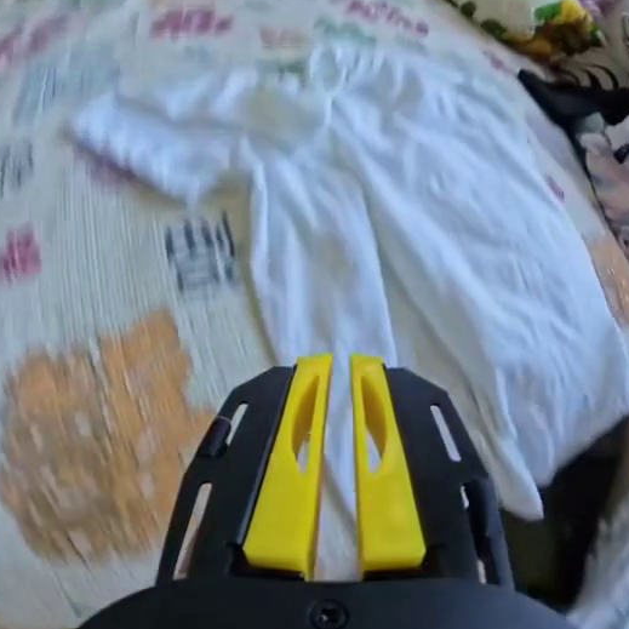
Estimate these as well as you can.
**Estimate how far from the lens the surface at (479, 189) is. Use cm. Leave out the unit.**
50.3

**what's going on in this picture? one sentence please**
a gripper with yellow fingers is pointed at a white t-shirt laid out on a patterned bedspread.

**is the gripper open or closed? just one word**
closed

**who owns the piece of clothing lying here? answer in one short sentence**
i can't tell who owns it from a photo.

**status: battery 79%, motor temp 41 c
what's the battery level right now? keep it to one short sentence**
the battery is at 79%.

